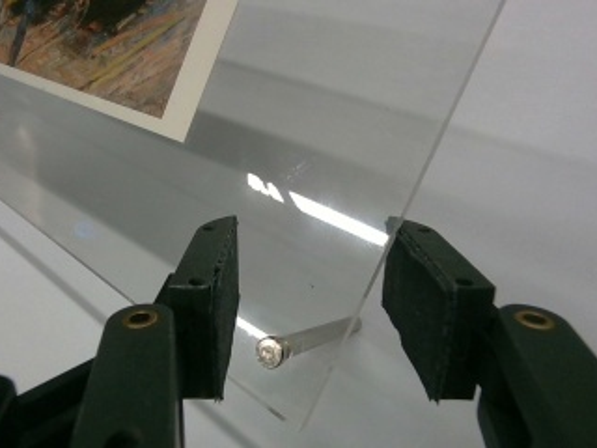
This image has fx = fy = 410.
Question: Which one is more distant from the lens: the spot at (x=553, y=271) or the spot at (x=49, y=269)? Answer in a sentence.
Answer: The spot at (x=49, y=269) is more distant.

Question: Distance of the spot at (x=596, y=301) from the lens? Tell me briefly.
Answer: Looks like 15.9 cm.

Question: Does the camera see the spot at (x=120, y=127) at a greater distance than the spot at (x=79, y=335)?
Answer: yes

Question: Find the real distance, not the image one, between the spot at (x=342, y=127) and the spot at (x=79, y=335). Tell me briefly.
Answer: ~17.3 cm

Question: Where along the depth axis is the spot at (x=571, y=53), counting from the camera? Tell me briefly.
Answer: Around 25.8 cm.

